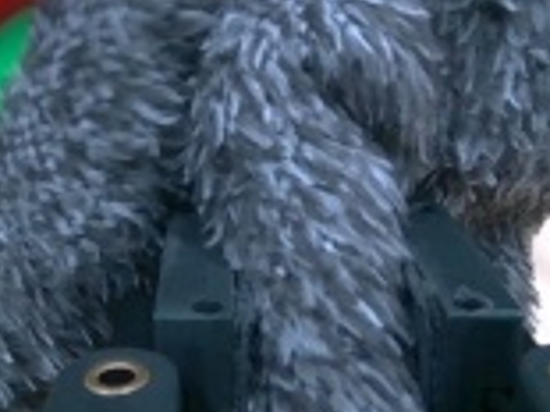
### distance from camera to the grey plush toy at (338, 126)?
Around 8.5 centimeters

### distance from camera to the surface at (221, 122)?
Around 8.5 centimeters

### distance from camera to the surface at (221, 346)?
Around 7.3 centimeters

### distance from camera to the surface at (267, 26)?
Around 8.7 centimeters

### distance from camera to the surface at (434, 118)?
Around 8.9 centimeters

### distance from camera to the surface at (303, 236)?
Around 7.9 centimeters

